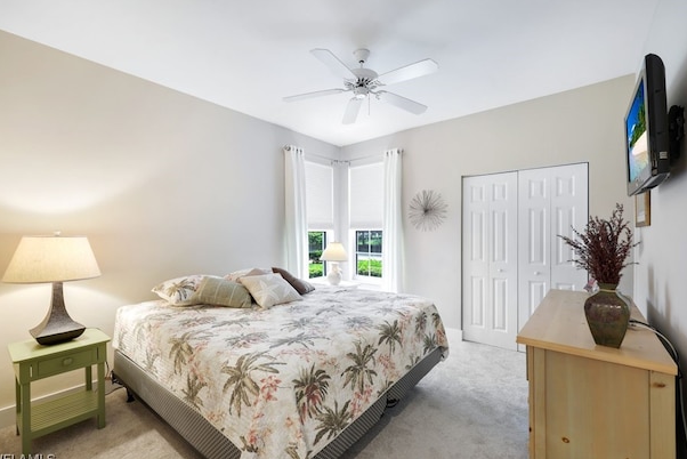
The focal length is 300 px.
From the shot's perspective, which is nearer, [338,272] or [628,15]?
[628,15]

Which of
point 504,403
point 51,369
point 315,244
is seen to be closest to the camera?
point 51,369

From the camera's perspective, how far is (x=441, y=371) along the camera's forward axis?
9.77 ft

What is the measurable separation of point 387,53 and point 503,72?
117 centimetres

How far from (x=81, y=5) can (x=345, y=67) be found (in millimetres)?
1737

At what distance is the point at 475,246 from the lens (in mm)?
3808

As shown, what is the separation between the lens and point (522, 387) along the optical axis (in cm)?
265

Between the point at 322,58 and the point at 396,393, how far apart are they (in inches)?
92.7

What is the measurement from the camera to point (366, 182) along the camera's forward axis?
4.83 m

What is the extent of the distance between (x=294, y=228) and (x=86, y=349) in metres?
2.48

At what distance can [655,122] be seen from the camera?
1.32 m

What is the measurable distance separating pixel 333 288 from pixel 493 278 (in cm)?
197

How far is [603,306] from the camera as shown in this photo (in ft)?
4.33

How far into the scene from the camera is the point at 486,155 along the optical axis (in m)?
3.68

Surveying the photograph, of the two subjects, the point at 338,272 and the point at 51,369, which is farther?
the point at 338,272

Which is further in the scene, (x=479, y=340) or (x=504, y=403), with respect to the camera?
(x=479, y=340)

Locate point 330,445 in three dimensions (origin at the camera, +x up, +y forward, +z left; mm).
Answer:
(-1136, 1576, 68)

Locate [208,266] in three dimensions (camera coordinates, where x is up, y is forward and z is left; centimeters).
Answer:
(-41, 332, 149)

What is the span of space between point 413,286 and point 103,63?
13.6 feet

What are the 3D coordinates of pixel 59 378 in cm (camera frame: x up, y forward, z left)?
(-118, 238, 225)

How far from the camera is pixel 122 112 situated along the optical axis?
8.92 ft

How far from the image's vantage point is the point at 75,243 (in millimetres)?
2094

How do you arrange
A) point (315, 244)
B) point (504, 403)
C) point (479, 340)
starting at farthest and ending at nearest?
point (315, 244), point (479, 340), point (504, 403)
